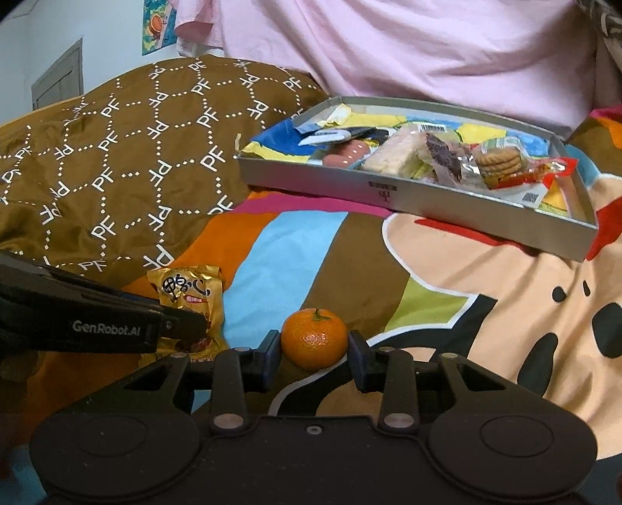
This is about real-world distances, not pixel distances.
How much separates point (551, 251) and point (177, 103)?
48.2 centimetres

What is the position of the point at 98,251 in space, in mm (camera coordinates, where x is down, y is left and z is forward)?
(-17, 231, 248)

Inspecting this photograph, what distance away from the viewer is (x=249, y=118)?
0.351m

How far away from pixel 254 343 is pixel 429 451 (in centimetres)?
15.7

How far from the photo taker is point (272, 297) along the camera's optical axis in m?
0.213

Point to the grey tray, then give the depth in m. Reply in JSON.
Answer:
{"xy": [393, 190], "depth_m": 0.224}

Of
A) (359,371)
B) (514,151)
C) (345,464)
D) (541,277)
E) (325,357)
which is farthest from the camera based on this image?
(514,151)

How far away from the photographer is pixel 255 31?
1.391 ft

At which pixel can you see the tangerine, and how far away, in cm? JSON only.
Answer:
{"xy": [314, 339], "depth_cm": 13.1}

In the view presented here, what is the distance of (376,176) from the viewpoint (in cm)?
22.0

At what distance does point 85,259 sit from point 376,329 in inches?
11.23

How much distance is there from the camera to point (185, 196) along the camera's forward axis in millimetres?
304

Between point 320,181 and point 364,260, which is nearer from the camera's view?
point 364,260

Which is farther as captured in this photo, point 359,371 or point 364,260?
point 364,260

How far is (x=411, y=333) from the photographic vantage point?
0.180 meters

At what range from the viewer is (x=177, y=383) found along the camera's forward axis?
7.0cm

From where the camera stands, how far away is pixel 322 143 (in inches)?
10.10

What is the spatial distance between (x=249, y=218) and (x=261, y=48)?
42.1cm

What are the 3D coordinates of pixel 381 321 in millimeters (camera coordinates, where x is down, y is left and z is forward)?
(36, -45, 193)
